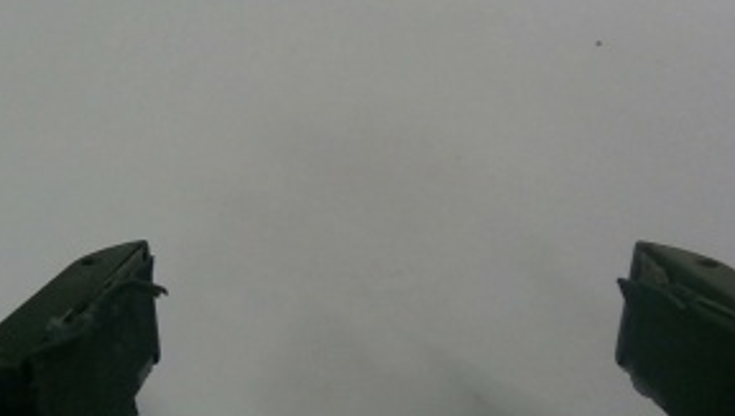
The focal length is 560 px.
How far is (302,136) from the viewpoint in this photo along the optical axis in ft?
0.566

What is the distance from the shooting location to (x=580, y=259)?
0.153 meters

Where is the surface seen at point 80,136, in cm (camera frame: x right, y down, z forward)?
(-8.9, -2.2, 16.8)

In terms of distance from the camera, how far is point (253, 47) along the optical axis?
7.70 inches

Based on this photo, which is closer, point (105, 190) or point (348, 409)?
point (348, 409)

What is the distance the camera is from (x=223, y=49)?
0.194 m

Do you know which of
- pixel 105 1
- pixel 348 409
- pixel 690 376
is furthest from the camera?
pixel 105 1

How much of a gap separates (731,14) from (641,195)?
0.108 meters

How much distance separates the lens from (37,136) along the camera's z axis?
167 millimetres

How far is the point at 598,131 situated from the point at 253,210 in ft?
0.366

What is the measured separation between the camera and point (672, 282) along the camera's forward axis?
0.081m

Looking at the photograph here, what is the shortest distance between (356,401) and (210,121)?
9.8 cm

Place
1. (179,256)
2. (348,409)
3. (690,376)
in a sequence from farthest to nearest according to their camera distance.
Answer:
(179,256) > (348,409) > (690,376)

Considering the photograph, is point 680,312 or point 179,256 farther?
point 179,256

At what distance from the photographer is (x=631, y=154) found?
0.580 feet

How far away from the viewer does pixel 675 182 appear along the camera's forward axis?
17.2 cm

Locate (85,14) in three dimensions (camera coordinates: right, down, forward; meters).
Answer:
(-0.105, -0.072, 0.204)

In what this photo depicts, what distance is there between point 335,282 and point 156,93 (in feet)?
0.298

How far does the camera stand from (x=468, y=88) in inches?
7.47

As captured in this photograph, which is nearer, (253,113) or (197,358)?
(197,358)

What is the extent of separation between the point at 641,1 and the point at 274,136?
0.157 m

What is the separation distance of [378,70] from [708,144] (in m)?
0.108

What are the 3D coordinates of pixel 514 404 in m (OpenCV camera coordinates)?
(0.034, 0.046, 0.128)
